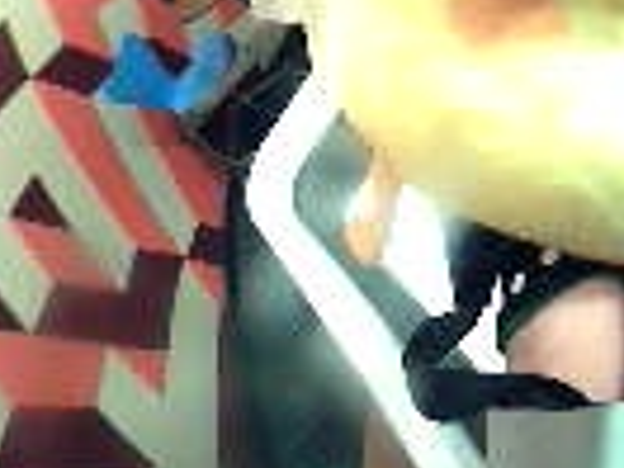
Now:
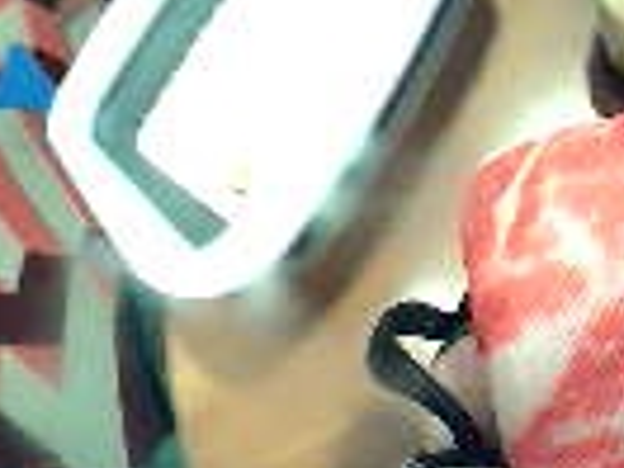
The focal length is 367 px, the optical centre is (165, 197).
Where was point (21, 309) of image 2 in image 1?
[131, 308]
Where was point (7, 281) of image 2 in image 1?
[117, 278]
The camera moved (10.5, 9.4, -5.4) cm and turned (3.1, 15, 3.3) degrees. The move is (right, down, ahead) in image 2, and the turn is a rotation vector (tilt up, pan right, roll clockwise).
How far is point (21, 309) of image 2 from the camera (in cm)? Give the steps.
Match in image 1: (131, 308)
Lens distortion: too large to triangulate
Estimated depth ~ 142.9 cm
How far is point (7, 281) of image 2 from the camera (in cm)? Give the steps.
Match in image 1: (117, 278)
Lens distortion: too large to triangulate
Estimated depth ~ 146.9 cm
